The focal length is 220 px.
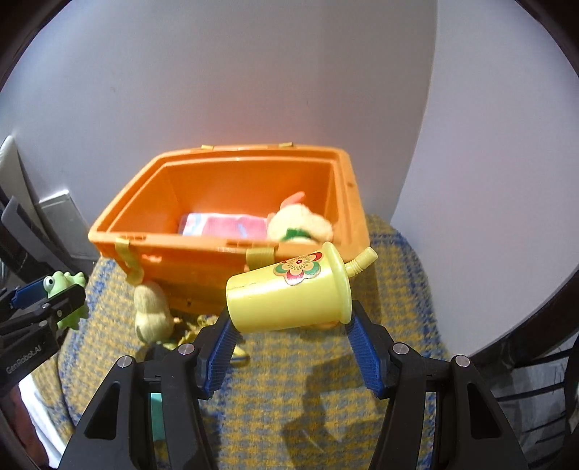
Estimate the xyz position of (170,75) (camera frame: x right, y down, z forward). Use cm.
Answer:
(-22.3, -30.7, 25.7)

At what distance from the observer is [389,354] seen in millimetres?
69

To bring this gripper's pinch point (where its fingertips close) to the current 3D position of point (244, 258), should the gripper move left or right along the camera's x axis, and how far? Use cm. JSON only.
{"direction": "left", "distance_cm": 4.0}

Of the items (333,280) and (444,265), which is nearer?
(333,280)

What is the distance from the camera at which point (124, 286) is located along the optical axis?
275mm

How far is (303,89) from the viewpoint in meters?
0.272

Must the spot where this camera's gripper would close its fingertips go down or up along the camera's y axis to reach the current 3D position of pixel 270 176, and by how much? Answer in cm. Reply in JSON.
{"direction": "up", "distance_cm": 13.5}

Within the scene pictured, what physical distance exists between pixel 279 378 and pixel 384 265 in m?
0.223

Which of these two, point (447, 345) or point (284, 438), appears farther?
point (447, 345)

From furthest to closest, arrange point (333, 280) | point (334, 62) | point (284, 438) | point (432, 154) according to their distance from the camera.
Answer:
1. point (432, 154)
2. point (334, 62)
3. point (284, 438)
4. point (333, 280)

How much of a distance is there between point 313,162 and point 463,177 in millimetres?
233

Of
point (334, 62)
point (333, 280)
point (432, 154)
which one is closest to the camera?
point (333, 280)

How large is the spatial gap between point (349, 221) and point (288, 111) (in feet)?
0.751

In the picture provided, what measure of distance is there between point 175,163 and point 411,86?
376 millimetres

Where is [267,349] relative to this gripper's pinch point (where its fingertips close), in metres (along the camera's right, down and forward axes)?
(-0.034, 0.078, 0.103)

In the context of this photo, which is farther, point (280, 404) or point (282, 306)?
point (280, 404)

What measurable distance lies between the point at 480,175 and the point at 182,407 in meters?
0.360

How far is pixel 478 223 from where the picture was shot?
0.221 meters

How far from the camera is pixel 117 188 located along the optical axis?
45.9 centimetres

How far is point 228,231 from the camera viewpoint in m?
0.333

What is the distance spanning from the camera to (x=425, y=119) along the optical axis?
10.28 inches

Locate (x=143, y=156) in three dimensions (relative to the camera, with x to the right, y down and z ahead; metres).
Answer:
(-0.348, -0.208, 0.388)

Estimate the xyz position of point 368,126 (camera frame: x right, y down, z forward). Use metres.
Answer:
(0.113, -0.188, 0.296)

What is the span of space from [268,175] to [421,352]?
0.313 meters

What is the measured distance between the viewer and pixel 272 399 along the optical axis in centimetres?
19.3

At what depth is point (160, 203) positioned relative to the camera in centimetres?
28.8

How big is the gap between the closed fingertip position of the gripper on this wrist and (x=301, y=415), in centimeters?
14.5
